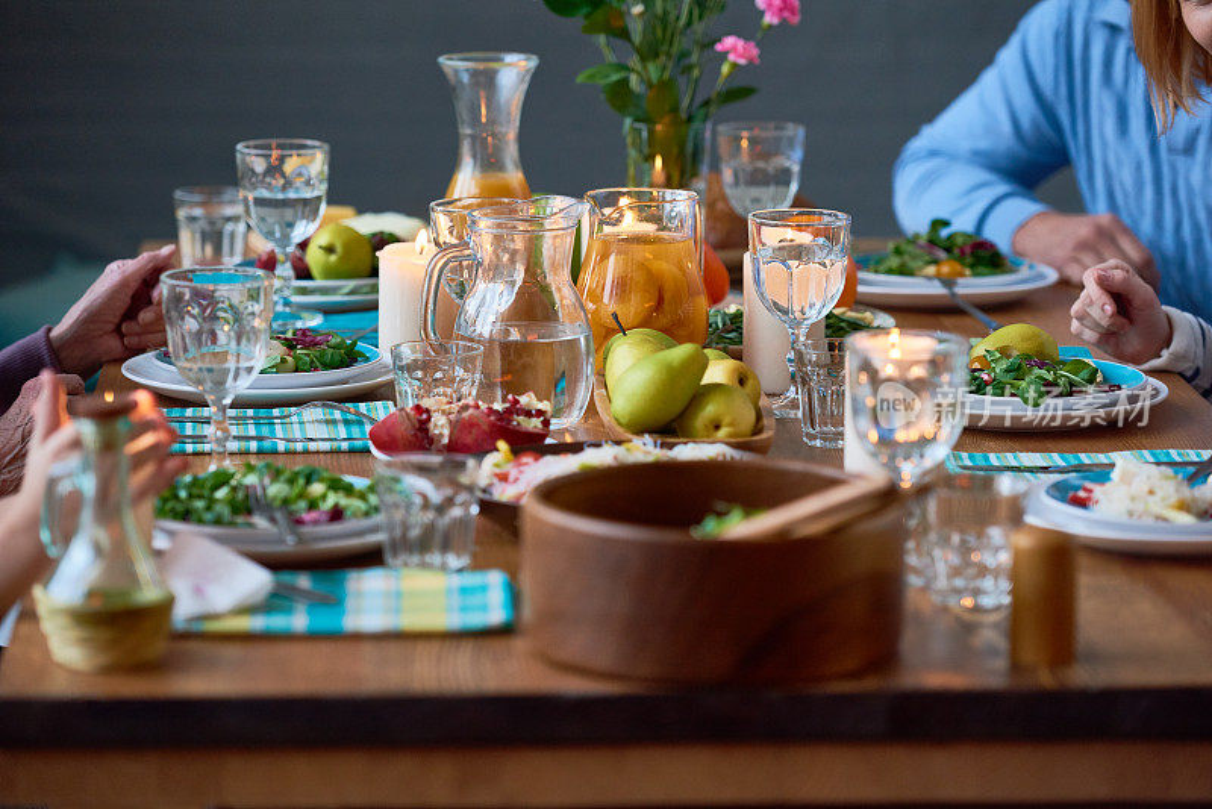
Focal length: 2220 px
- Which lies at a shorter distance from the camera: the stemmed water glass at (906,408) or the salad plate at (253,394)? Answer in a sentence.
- Weighing the stemmed water glass at (906,408) against the salad plate at (253,394) for camera distance, the nearer is the stemmed water glass.
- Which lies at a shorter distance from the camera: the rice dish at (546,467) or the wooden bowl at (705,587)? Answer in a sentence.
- Weighing the rice dish at (546,467) against the wooden bowl at (705,587) for camera distance, the nearer is the wooden bowl.
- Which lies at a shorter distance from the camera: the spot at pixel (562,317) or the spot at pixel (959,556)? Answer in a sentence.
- Weighing the spot at pixel (562,317) against the spot at pixel (959,556) for camera distance, the nearer is the spot at pixel (959,556).
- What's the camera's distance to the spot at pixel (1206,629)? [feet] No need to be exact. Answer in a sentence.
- The spot at pixel (1206,629) has a depth from the camera of 5 feet.
